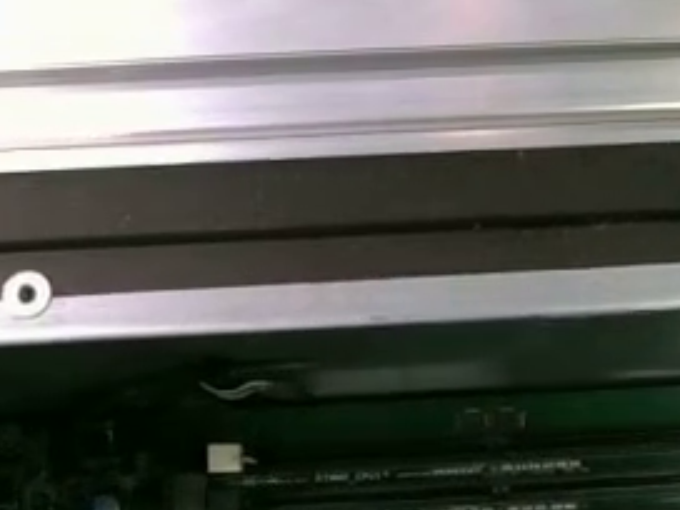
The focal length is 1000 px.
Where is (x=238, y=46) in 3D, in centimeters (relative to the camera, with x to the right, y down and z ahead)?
(-3.0, -6.2, 30.2)

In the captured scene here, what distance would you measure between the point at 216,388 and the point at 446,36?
131mm

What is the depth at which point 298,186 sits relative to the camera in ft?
0.351

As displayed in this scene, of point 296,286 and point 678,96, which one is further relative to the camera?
point 678,96

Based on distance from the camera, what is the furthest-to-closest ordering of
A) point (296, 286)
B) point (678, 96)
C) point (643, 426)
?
point (678, 96) > point (643, 426) > point (296, 286)

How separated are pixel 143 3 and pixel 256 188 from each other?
21.8 centimetres

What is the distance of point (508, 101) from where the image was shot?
29.2 centimetres

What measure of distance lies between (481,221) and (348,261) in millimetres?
15

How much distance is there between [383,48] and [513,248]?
0.203 m

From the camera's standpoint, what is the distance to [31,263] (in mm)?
108

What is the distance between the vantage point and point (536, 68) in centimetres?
29.4

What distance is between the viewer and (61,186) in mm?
109

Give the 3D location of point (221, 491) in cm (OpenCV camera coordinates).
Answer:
(-2.7, 5.4, 22.8)

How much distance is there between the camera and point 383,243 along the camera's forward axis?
106 millimetres

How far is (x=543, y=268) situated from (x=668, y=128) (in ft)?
0.659

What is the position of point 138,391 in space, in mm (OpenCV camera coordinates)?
(-47, 32, 239)

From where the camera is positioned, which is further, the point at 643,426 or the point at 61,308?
the point at 643,426

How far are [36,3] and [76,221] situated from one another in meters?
0.224

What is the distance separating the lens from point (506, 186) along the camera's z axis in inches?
4.16

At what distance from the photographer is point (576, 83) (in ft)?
0.958

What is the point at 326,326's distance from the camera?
10.5 cm

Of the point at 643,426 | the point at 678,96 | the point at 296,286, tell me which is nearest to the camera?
the point at 296,286

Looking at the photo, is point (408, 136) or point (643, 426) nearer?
point (643, 426)
